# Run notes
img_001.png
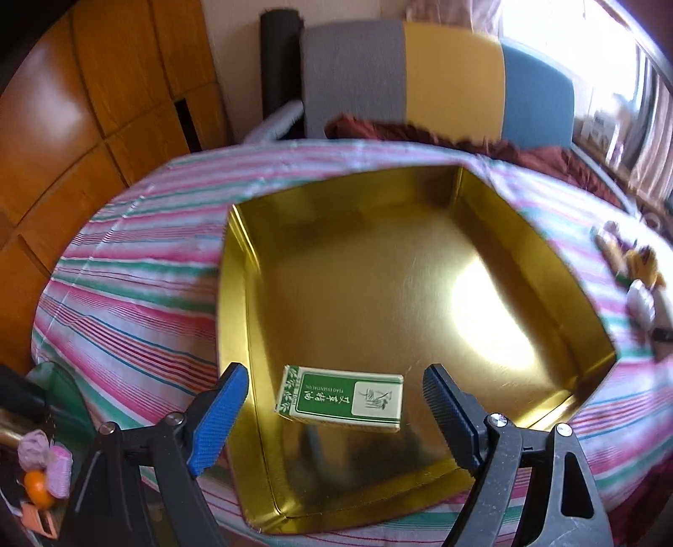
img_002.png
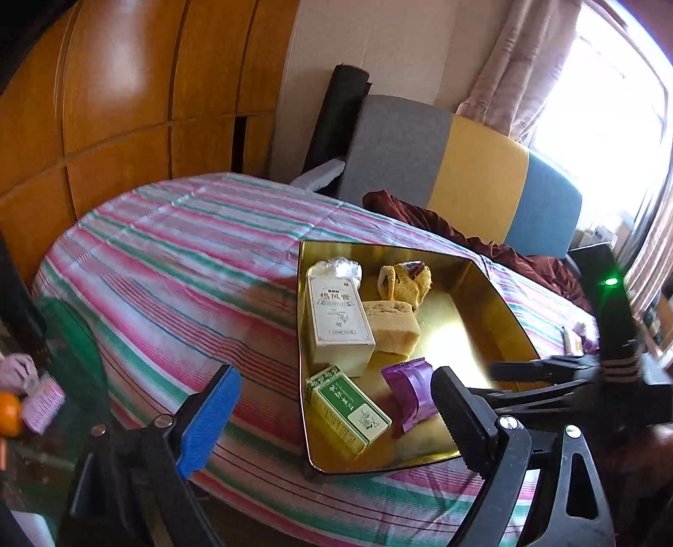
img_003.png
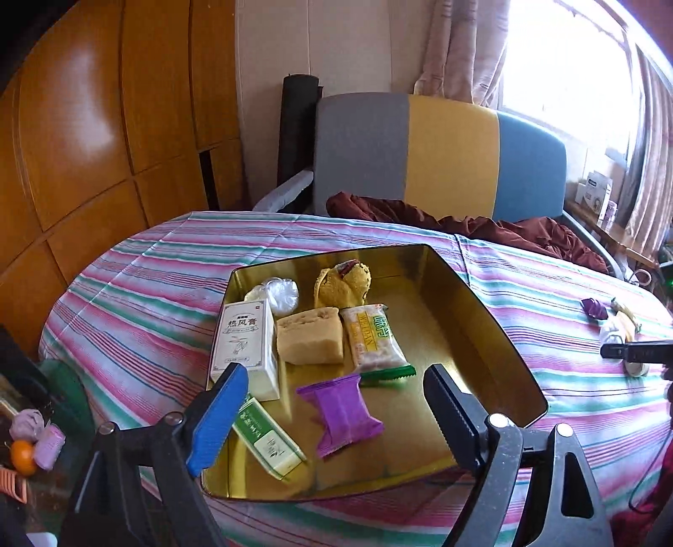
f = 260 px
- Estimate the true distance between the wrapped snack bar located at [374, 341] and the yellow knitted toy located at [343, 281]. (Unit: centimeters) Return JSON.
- {"result_cm": 8.8}
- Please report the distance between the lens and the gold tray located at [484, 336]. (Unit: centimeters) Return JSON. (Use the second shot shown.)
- {"result_cm": 32.4}
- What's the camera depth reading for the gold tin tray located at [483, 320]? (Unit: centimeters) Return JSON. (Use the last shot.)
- {"result_cm": 24.7}
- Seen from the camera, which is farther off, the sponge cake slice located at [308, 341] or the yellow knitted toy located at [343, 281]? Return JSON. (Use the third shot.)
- {"result": "yellow knitted toy"}
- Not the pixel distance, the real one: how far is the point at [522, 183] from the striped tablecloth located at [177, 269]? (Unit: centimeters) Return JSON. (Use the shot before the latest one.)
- {"result_cm": 122.1}
